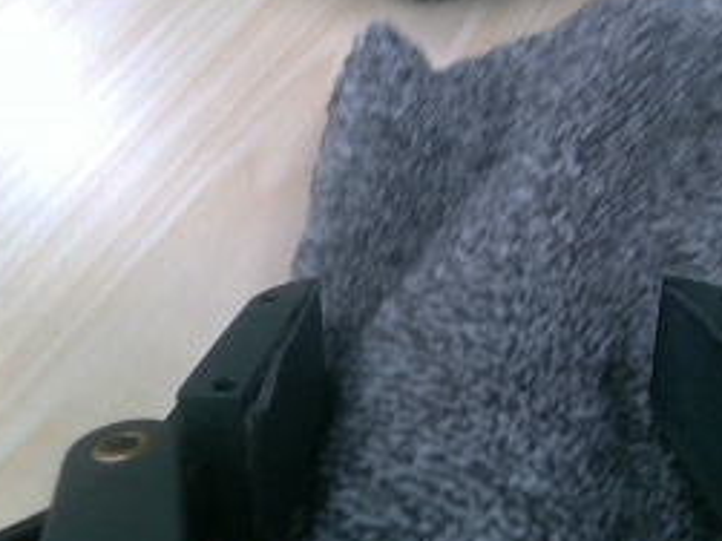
Input: Compute the depth of the surface at 156,289 in camera coordinates. Answer in centimeters. Roughly is fine.
Output: roughly 15 cm
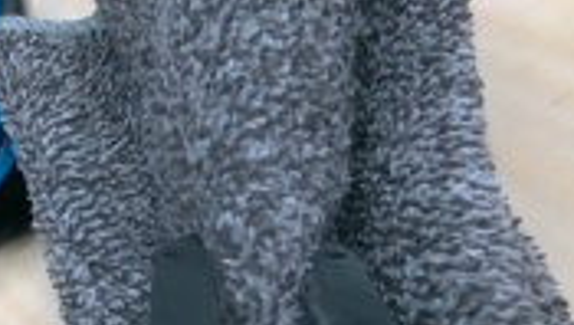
Input: Compute the depth of the surface at 260,320 in camera coordinates. Answer in centimeters. Roughly is fine.
Output: roughly 8 cm
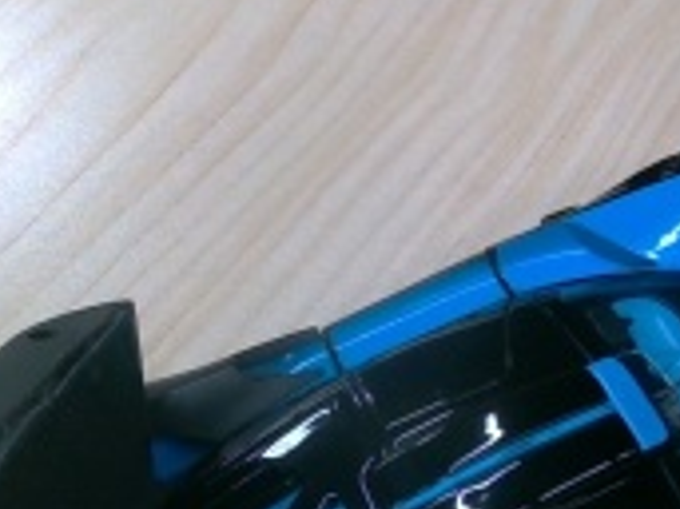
Input: Compute the depth of the surface at 427,232 in camera coordinates. Answer in centimeters. Roughly is fine.
Output: roughly 15 cm
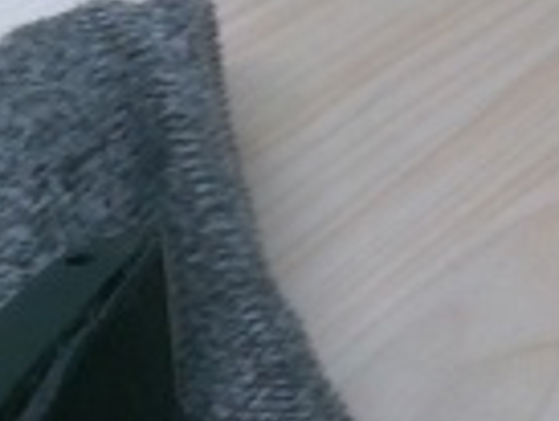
Input: Compute the depth of the surface at 173,239 in camera coordinates. Answer in centimeters. Roughly is fine.
Output: roughly 15 cm
